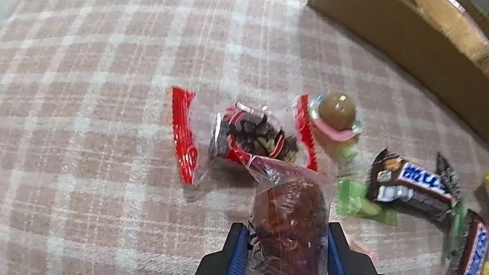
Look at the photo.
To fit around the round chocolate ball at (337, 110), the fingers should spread 3 cm.
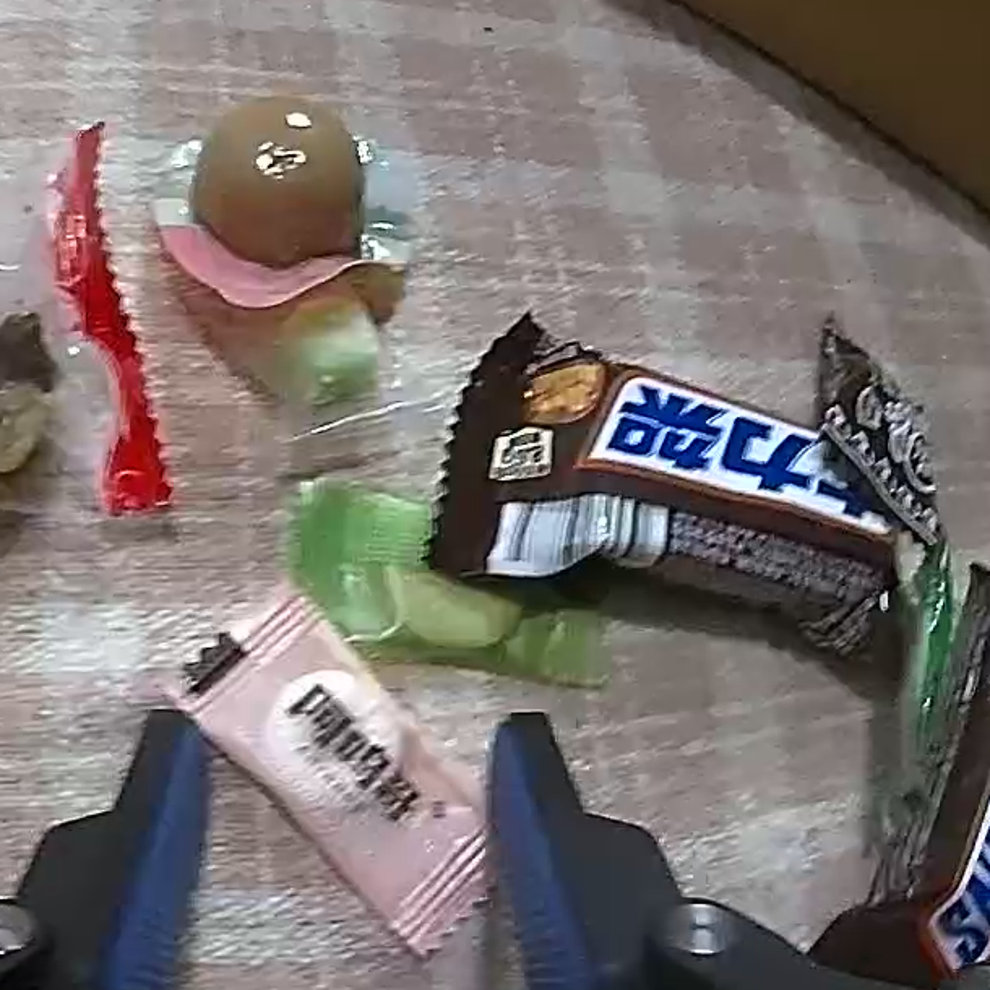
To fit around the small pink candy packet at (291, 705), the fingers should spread 2 cm.
